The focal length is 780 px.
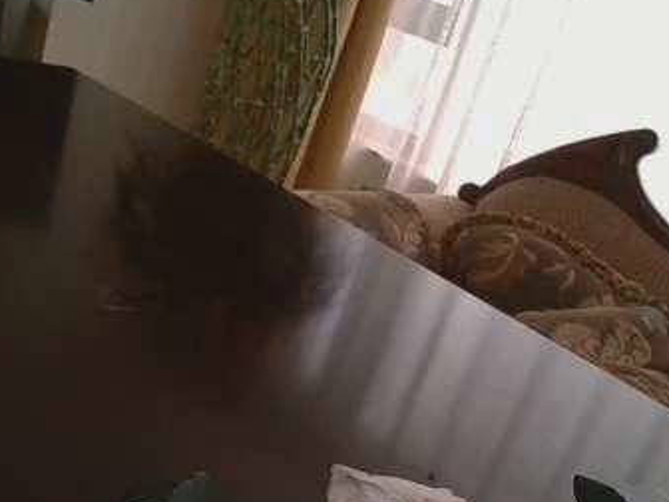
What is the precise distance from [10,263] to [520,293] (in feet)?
3.926

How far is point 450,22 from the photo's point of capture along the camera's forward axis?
2.527 metres

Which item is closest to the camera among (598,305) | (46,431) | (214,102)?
(46,431)

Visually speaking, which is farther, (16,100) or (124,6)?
(124,6)

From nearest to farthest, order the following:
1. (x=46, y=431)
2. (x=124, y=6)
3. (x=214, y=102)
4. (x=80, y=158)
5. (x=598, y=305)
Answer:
(x=46, y=431) < (x=80, y=158) < (x=598, y=305) < (x=214, y=102) < (x=124, y=6)

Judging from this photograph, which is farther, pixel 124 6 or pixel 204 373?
pixel 124 6

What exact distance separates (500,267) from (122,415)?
1262 millimetres

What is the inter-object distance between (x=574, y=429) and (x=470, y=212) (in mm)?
1416

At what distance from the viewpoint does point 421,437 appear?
12.69 inches

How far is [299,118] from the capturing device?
211.7cm

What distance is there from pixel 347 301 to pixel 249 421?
5.80 inches

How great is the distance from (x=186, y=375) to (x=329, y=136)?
7.995ft

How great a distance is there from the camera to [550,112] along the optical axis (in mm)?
2296

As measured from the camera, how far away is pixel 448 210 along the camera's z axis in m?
1.679

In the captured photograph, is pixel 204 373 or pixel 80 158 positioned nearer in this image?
pixel 204 373

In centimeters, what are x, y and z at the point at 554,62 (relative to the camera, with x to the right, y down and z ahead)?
(64.0, -54.3, 228.7)

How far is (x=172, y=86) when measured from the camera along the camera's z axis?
2842 mm

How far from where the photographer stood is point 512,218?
1.544 metres

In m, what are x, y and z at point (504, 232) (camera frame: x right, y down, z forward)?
(0.331, -0.035, 1.512)

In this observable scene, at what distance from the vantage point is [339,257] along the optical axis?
0.499 metres

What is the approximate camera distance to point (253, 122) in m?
2.154

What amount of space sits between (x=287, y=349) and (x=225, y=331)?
3.0 centimetres

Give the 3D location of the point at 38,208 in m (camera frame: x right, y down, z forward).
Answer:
(-0.157, -0.022, 0.422)
